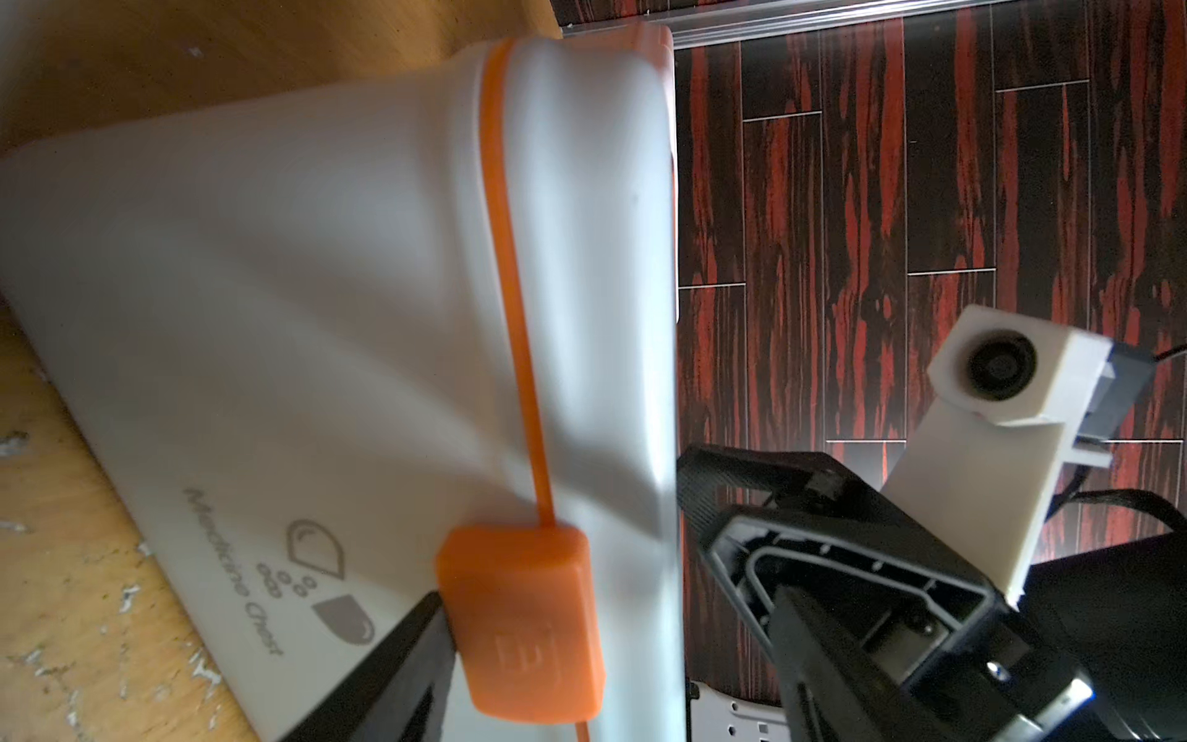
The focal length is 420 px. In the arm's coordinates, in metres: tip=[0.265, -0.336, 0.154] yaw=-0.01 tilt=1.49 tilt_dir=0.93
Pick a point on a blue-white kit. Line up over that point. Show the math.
Blue-white kit: pixel (257, 289)
Where the gripper would land: (608, 611)
Gap right in the picture ≈ -0.049 m
Gap up in the picture ≈ 0.056 m
Picture right, in the arm's axes = (cos(yaw), sin(yaw)) = (cos(-0.01), sin(-0.01)) = (1.000, -0.010)
Picture up, in the arm's axes = (-sin(yaw), cos(yaw)) = (0.010, 1.000)
Move = gap right × picture right + gap up × picture up = -0.049 × (1.000, -0.010) + 0.056 × (0.010, 1.000) = (-0.048, 0.056) m
Target = tip + move = (0.265, -0.336) + (-0.048, 0.056) = (0.217, -0.280) m
Distance to move = √((-0.048)² + 0.056²) = 0.074 m
Lined up before moving (within 0.02 m)? 0.074 ≥ 0.02, so no
